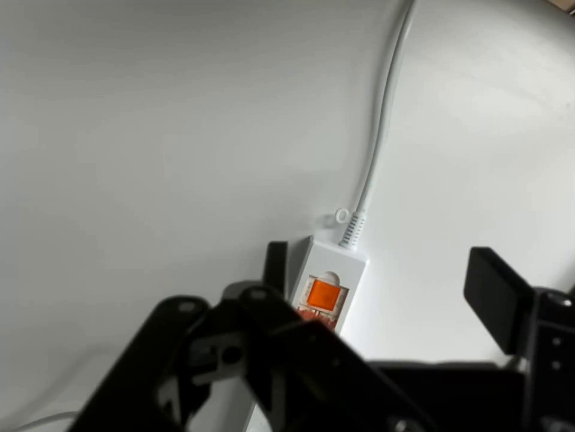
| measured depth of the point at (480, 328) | 0.37 m |
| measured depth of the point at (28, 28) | 0.37 m |
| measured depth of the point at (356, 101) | 0.36 m |
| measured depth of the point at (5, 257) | 0.39 m |
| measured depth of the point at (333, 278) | 0.34 m |
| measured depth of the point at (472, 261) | 0.16 m |
